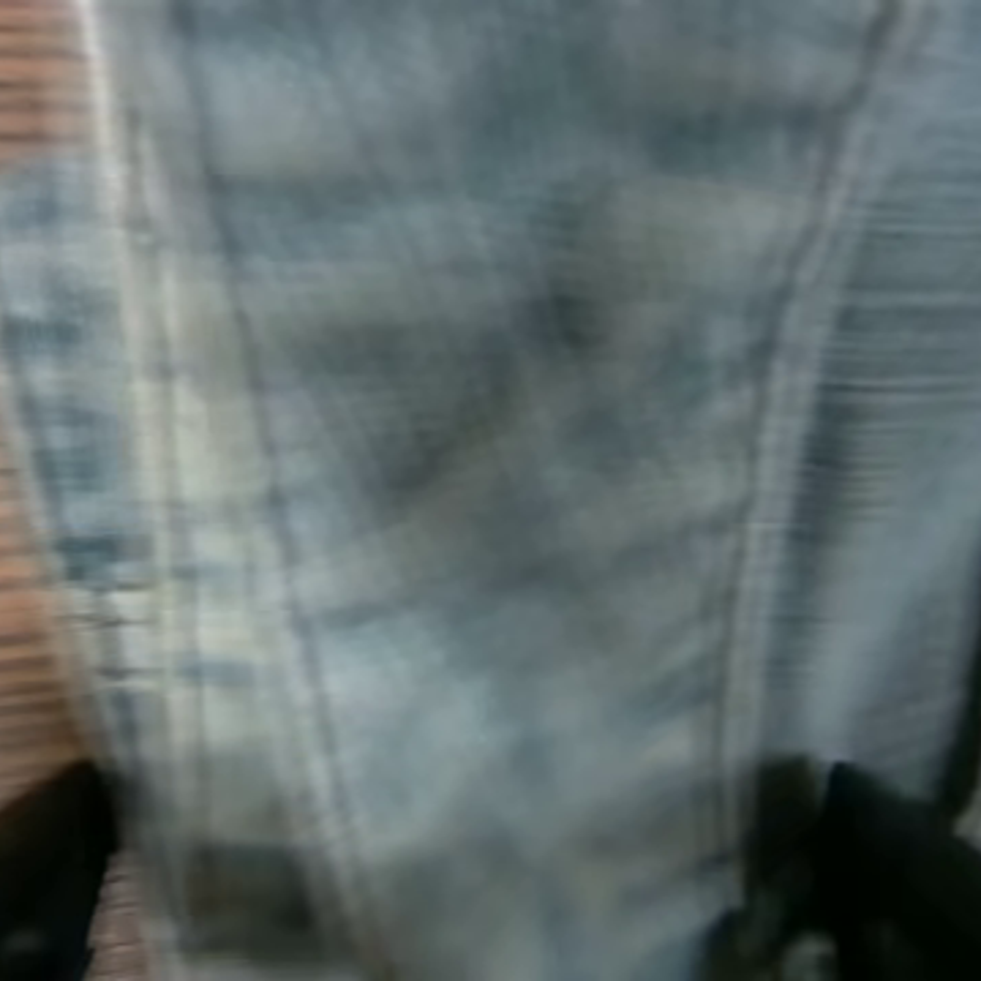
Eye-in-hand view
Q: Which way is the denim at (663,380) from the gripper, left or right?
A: Right
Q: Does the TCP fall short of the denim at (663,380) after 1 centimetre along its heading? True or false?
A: True
